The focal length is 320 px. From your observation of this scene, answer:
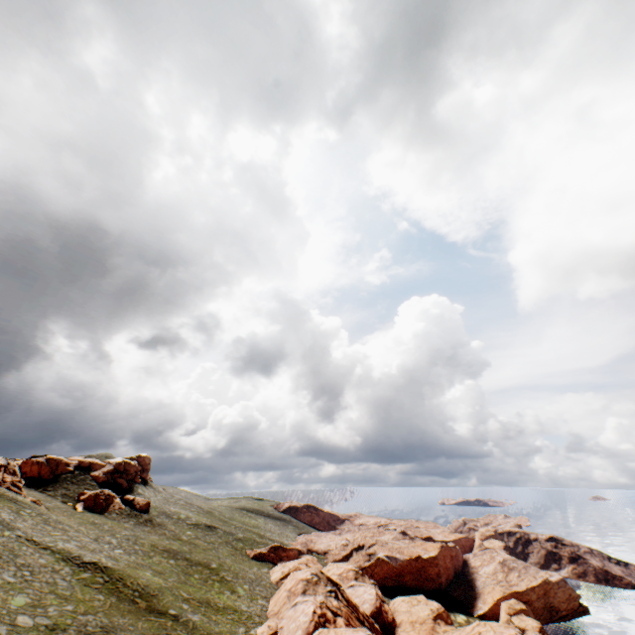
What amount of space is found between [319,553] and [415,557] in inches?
912

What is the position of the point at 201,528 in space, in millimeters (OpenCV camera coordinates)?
(-25189, 45945, 69188)

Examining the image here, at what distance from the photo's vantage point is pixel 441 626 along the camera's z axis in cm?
5119

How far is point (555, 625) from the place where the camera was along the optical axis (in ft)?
214

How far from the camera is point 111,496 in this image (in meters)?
62.6

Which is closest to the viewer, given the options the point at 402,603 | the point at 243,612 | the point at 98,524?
the point at 243,612

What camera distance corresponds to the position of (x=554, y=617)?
218 feet

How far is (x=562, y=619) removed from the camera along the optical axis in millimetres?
66375

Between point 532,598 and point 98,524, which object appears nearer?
point 98,524

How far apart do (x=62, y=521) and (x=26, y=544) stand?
14.4 meters

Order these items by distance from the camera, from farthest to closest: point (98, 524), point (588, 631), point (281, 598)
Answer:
point (588, 631) → point (98, 524) → point (281, 598)

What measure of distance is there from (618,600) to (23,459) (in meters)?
139

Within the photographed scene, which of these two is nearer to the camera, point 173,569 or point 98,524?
point 173,569

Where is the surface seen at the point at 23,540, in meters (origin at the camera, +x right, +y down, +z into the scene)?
(-32.17, 24.36, 34.72)

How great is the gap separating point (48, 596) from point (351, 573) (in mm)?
45439

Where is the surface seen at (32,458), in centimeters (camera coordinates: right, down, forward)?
(-5750, 2850, 6400)

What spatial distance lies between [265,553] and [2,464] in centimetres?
5016

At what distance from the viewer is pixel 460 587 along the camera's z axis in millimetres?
75562

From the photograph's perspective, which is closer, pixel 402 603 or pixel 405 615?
pixel 405 615

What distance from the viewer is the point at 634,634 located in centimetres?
6150

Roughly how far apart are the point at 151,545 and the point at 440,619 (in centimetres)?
4936

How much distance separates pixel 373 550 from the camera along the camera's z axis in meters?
74.5

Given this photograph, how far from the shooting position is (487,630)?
4478 centimetres
